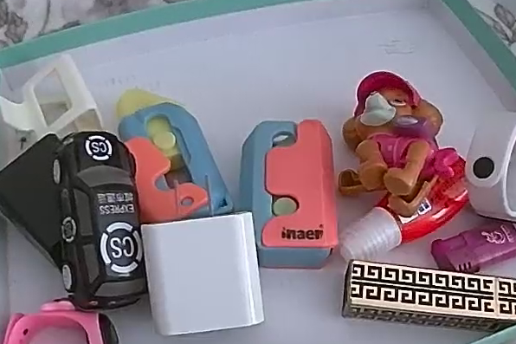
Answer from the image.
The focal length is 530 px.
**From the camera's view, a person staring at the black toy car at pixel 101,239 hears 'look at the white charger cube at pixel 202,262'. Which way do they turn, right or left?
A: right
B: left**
A

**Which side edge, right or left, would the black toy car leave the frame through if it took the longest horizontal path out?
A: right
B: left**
A

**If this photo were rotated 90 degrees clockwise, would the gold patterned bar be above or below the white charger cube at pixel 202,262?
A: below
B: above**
A

